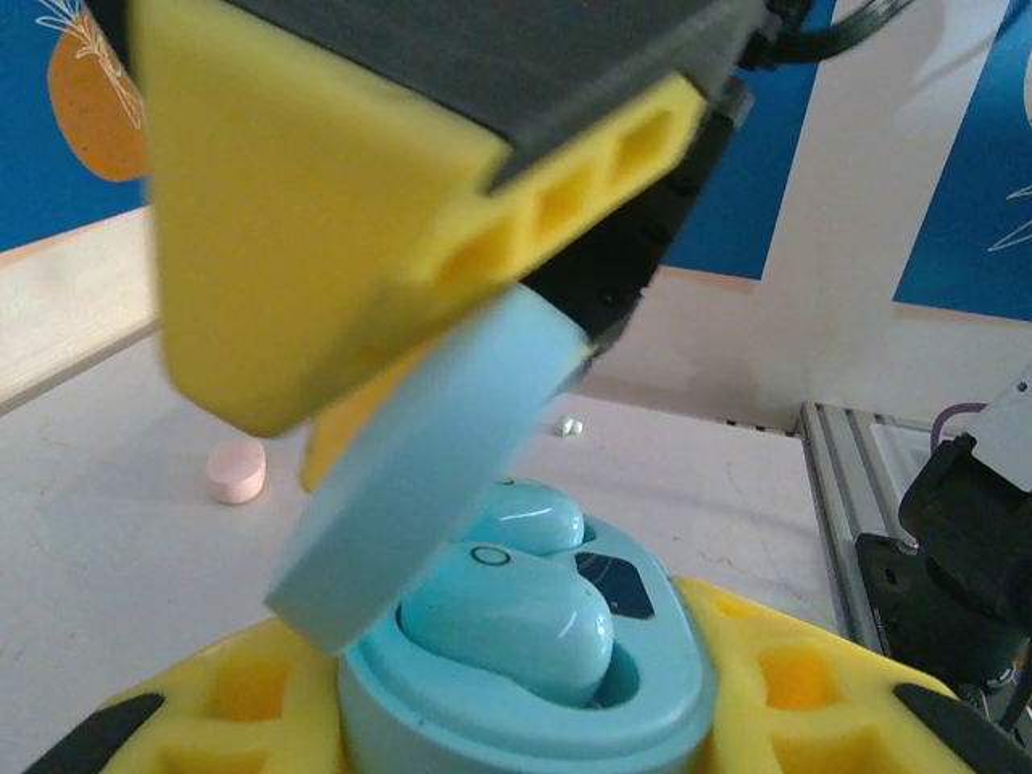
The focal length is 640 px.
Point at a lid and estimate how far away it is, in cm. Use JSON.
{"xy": [410, 482], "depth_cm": 5.2}
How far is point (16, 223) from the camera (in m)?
0.567
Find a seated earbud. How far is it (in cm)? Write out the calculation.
Pixel: (503, 611)
Edge pixels: (490, 671), (535, 559)
Apparent size = √((535 - 490)² + (671 - 559)²) = 121 px
Actual size ≈ 1.2 cm
Depth = focal length · actual size / apparent size = 640 · 1.2 / 121 = 6.3 cm
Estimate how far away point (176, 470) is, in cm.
51.5
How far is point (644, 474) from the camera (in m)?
0.550
